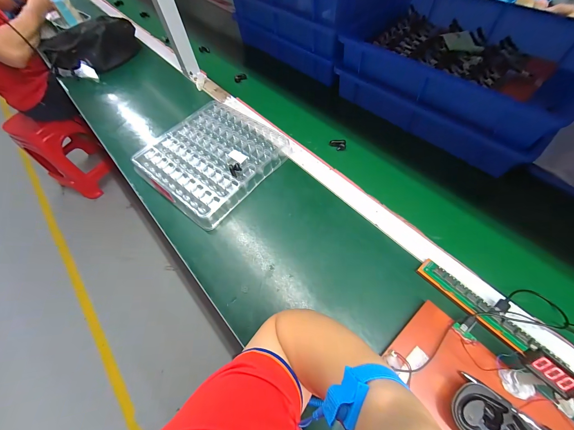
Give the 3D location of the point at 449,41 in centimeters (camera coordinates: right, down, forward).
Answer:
(32.6, -34.9, 48.8)

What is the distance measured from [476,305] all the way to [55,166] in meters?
1.828

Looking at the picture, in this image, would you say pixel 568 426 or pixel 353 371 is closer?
pixel 353 371

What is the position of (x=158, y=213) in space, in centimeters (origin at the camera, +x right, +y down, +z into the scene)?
(-25.8, -0.3, 48.7)

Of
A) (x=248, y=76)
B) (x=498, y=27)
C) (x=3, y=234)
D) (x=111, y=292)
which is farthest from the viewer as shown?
(x=3, y=234)

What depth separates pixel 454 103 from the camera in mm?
442

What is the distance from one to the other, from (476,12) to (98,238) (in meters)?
1.662

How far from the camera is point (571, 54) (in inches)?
17.58

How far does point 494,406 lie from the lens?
276 mm

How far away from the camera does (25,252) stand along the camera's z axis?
5.595 ft

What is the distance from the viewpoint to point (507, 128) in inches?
15.92

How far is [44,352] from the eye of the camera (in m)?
1.112

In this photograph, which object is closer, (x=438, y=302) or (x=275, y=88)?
(x=438, y=302)

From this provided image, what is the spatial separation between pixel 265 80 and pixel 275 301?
615mm

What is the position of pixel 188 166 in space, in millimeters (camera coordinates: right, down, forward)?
(-213, -103, 523)

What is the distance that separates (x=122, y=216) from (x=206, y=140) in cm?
104.8

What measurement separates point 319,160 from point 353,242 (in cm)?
20.0

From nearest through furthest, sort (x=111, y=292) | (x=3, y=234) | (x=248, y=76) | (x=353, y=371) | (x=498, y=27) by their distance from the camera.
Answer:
(x=353, y=371)
(x=498, y=27)
(x=248, y=76)
(x=111, y=292)
(x=3, y=234)

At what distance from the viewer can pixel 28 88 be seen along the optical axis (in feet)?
3.472

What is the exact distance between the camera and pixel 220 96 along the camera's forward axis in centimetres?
66.3

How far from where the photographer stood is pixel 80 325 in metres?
1.215

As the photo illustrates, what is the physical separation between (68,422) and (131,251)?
74.7cm

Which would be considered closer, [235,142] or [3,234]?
[235,142]
